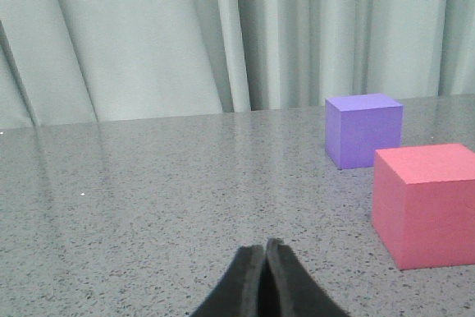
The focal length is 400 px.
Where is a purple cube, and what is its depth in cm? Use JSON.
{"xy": [363, 123], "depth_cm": 38.4}
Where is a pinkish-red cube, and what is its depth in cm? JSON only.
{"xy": [440, 197], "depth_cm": 23.1}
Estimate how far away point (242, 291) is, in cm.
8.9
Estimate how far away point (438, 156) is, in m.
0.260
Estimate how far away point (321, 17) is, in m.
0.609
